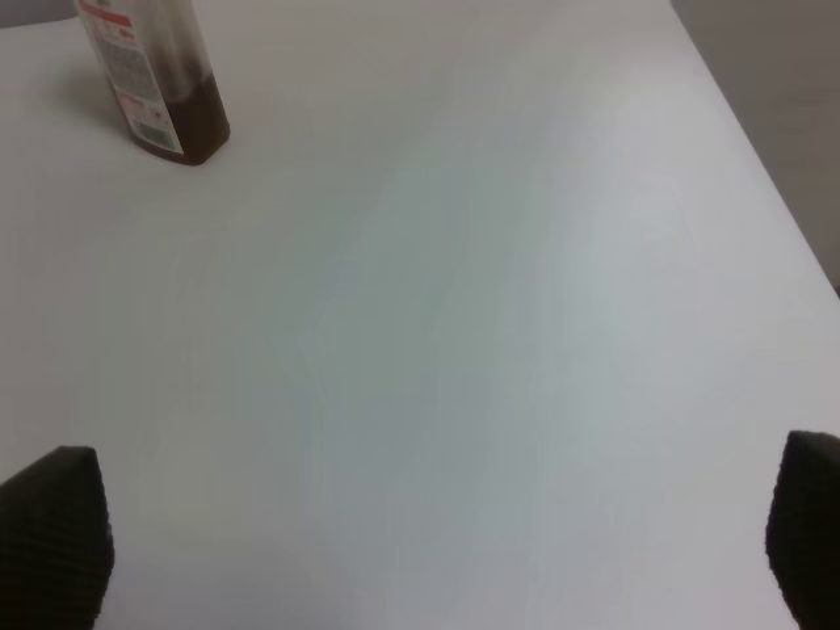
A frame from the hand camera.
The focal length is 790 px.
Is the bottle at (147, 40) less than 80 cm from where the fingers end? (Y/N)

Y

